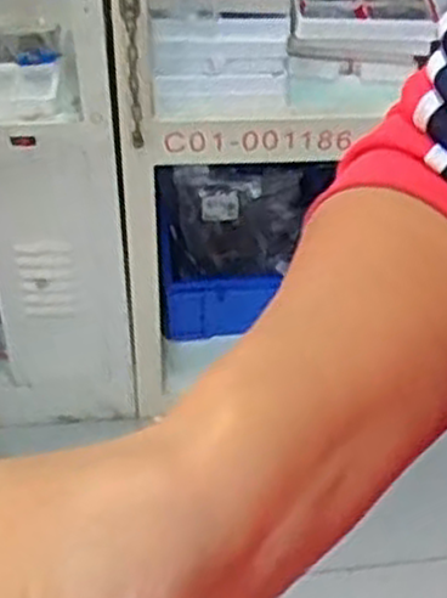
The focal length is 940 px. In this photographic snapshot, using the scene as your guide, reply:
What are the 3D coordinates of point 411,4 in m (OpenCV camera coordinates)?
(0.228, -0.358, 1.107)

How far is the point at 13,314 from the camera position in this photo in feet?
4.29

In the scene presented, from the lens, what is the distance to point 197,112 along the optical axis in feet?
3.64

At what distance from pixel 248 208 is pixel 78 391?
1.265ft

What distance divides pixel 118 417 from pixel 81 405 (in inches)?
2.57

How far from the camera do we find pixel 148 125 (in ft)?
3.61

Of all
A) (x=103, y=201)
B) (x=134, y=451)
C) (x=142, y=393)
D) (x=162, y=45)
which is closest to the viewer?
(x=134, y=451)

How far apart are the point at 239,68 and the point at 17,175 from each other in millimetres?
298

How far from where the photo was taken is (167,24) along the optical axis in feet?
3.43

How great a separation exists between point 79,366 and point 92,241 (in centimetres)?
24.1

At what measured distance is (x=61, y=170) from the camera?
1161mm

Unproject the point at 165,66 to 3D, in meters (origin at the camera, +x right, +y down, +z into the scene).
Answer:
(-0.067, -0.268, 1.071)

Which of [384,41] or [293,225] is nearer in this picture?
[384,41]

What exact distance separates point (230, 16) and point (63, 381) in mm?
628

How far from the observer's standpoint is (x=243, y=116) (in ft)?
3.69

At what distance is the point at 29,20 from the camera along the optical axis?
1165mm

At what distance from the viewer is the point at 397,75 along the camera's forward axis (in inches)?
45.76

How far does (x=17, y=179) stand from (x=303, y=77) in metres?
0.37

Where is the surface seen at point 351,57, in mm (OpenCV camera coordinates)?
(157, -296, 1128)

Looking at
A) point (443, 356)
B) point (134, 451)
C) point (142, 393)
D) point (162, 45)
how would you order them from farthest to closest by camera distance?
point (142, 393) > point (162, 45) > point (443, 356) > point (134, 451)

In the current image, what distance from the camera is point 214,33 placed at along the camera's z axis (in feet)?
3.48

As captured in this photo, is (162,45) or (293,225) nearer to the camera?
(162,45)

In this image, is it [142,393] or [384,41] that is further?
[142,393]
